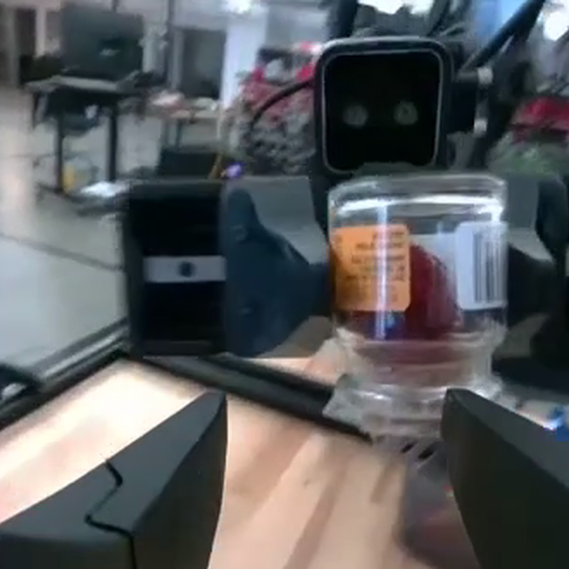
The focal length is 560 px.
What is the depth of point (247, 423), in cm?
63.8
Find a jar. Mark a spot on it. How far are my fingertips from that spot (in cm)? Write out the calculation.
Where the fingertips would meet: pixel (337, 413), depth ≈ 11.0 cm
Jar: pixel (416, 223), depth ≈ 12.0 cm
Ahead = object depth − fingertip depth = 12.0 − 11.0 = 1.0 cm
Right of the fingertips ≈ 1.8 cm
Down from the fingertips ≈ -3.9 cm
Total distance = √(ahead² + right² + down²) = √(1.0² + 1.8² + (-3.9)²) = 4.4 cm
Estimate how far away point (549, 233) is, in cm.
17.5
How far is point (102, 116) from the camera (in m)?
4.847
